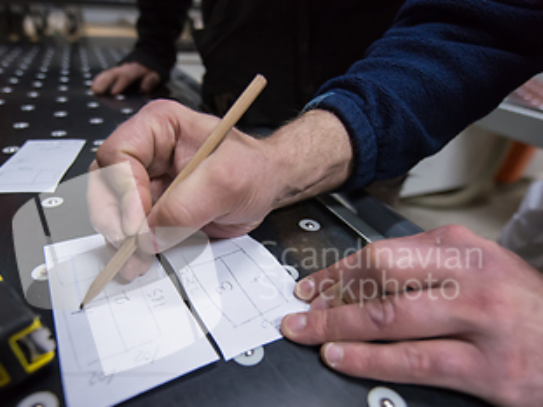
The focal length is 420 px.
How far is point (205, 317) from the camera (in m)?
0.23
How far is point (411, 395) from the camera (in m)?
0.20
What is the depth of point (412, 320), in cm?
19.8
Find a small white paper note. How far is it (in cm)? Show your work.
Pixel: (117, 331)
Edge pixels: (49, 247), (159, 385)
Apparent span = √((159 - 49)² + (385 - 247)²) = 176 px
True span ≈ 8.9 cm
Depth = focal length × true span / apparent span = 420 × 8.9 / 176 = 21.2 cm
